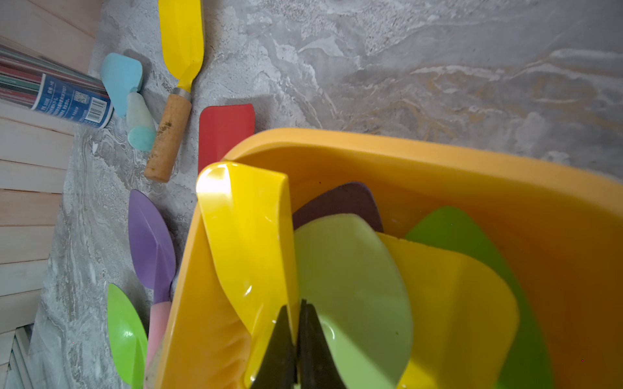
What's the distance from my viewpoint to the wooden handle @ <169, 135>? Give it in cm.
Estimated at 20.7 centimeters.
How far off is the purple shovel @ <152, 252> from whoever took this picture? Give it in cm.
It's about 23.2 centimeters away.
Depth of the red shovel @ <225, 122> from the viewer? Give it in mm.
Looks like 177 millimeters.
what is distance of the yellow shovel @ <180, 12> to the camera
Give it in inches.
Approximately 8.6 inches.
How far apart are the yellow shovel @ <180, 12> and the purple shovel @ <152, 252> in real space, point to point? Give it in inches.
About 9.1 inches apart.
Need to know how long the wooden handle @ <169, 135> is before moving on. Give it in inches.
Roughly 3.2 inches.
